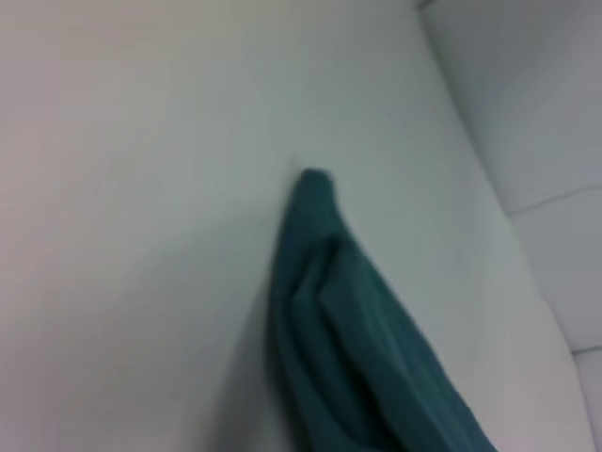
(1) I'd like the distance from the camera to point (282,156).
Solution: Looks like 12.4 in.
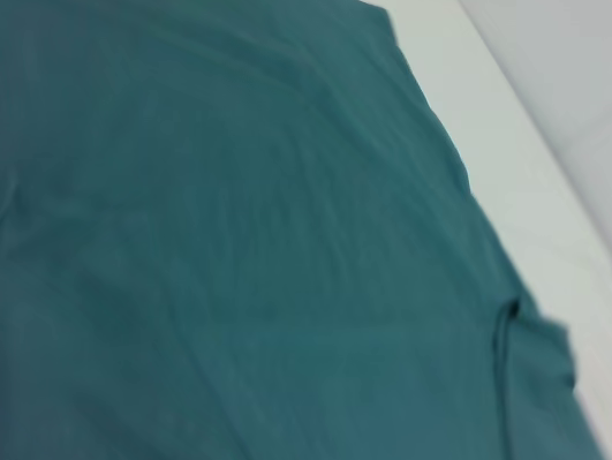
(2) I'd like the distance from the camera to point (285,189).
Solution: Looks like 17.3 in.
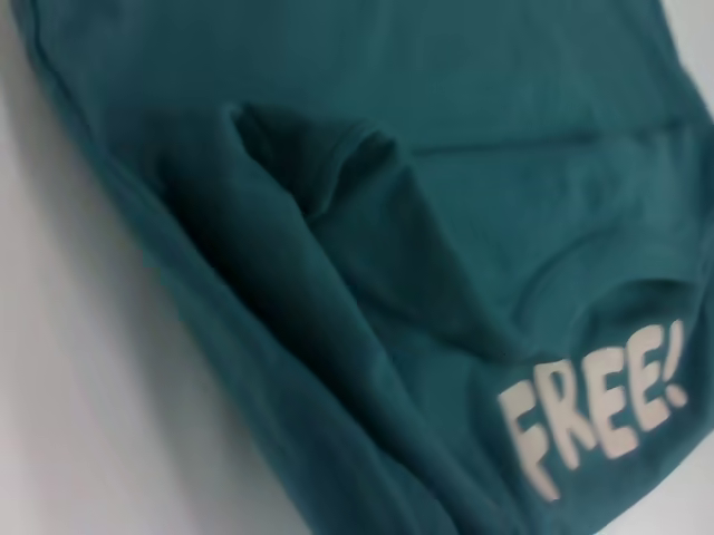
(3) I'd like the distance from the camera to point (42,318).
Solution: Looks like 7.2 in.
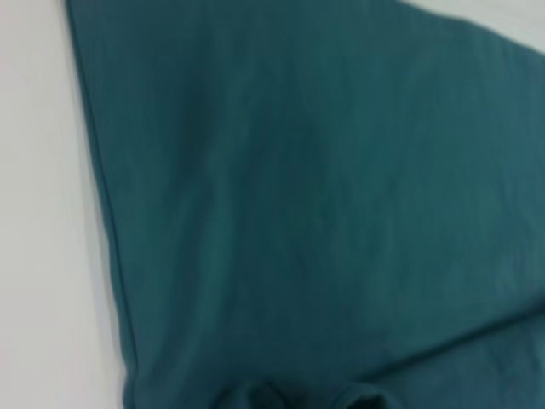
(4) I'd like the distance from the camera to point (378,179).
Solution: Looks like 12.7 in.
